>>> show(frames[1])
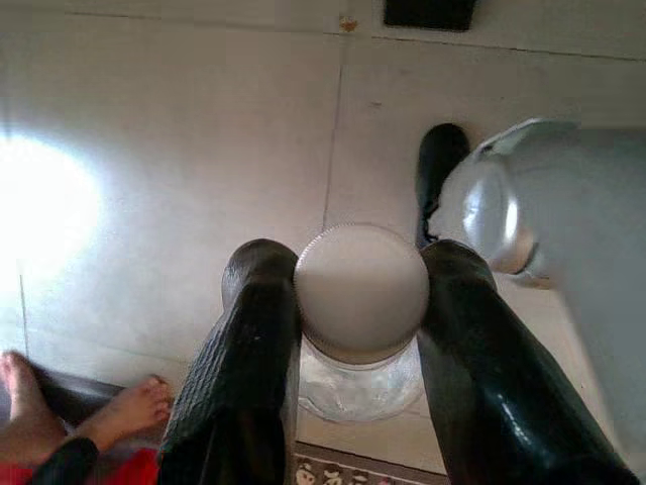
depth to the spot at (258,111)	63.2 centimetres
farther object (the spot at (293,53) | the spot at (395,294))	The spot at (293,53)
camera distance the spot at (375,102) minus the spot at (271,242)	50.8 centimetres
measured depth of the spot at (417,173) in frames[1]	61.7 centimetres
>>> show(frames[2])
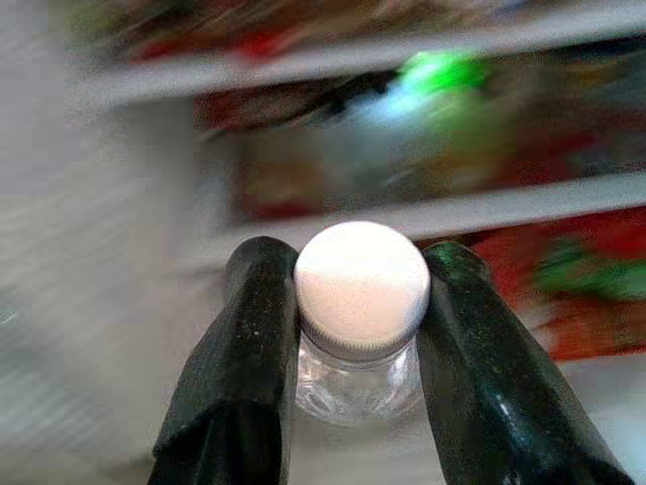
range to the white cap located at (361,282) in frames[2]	8.3 centimetres
